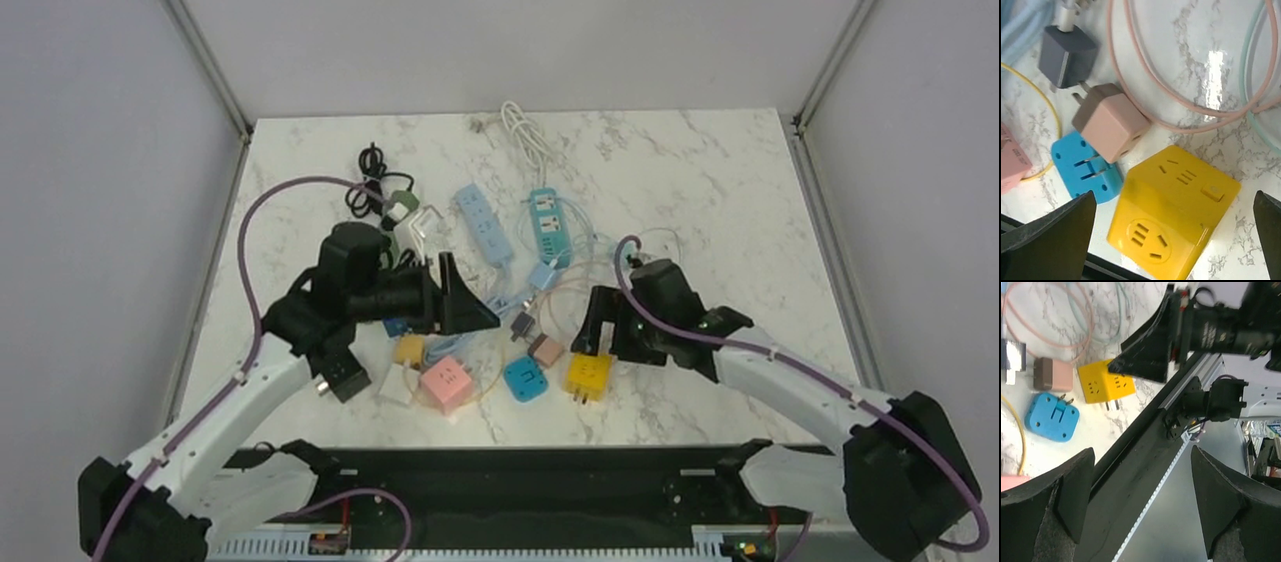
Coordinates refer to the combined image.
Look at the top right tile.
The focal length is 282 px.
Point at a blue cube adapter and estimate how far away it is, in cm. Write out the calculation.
Pixel: (1085, 170)
Edge pixels: (1069, 133), (1105, 201)
Size in the image = √((1105 - 1069)² + (201 - 133)²) = 77 px
Real size ≈ 6.4 cm
Distance = focal length × real size / size in the image = 282 × 6.4 / 77 = 23.4 cm
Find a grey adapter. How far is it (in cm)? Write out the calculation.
Pixel: (1067, 55)
Edge pixels: (1063, 88), (1073, 27)
Size in the image = √((1073 - 1063)² + (88 - 27)²) = 62 px
Real size ≈ 4.4 cm
Distance = focal length × real size / size in the image = 282 × 4.4 / 62 = 20.0 cm
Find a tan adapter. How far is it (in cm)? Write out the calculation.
Pixel: (1108, 122)
Edge pixels: (1083, 137), (1126, 96)
Size in the image = √((1126 - 1083)² + (137 - 96)²) = 59 px
Real size ≈ 4.4 cm
Distance = focal length × real size / size in the image = 282 × 4.4 / 59 = 21.0 cm
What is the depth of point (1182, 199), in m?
0.16
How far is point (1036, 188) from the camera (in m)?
0.31
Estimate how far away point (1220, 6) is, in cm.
16.3
